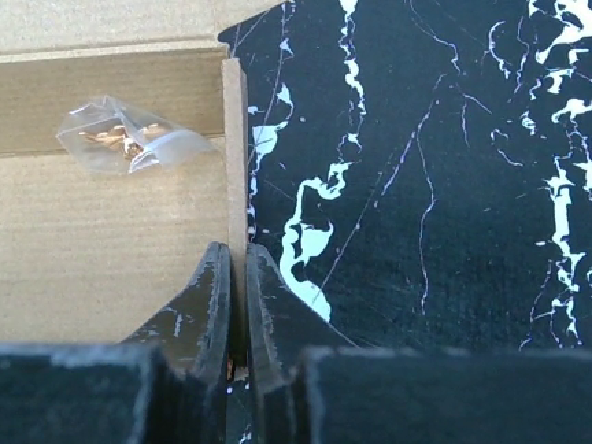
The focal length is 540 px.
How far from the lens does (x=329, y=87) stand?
0.959 ft

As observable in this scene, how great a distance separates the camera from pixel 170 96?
0.182 metres

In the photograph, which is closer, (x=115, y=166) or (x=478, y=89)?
(x=115, y=166)

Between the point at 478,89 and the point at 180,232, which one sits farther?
the point at 478,89

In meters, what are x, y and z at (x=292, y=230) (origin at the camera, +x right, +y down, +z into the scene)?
(-0.002, 0.004, 0.261)

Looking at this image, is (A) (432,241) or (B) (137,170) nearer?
(B) (137,170)

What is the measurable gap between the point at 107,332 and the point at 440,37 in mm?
236

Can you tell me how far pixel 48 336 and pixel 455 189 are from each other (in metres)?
0.192

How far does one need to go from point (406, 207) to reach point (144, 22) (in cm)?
15.4

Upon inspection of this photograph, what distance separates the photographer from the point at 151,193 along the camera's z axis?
198mm

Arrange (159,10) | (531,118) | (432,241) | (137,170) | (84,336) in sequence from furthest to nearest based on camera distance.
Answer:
(531,118), (432,241), (137,170), (84,336), (159,10)

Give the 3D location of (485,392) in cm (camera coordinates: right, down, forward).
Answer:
(1.2, 1.0, 3.4)

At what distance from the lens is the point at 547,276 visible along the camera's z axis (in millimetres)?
250

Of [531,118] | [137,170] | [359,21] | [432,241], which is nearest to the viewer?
[137,170]

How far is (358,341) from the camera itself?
0.789 ft

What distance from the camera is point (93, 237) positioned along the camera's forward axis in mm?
192

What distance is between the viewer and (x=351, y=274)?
252 mm

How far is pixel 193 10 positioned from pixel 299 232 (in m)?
0.127

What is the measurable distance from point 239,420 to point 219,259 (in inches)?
4.80

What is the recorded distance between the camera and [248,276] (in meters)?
0.122

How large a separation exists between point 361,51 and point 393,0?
0.139 ft

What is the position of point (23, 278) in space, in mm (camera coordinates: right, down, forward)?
(-98, 21, 187)

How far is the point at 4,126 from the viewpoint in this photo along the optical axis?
18.7cm
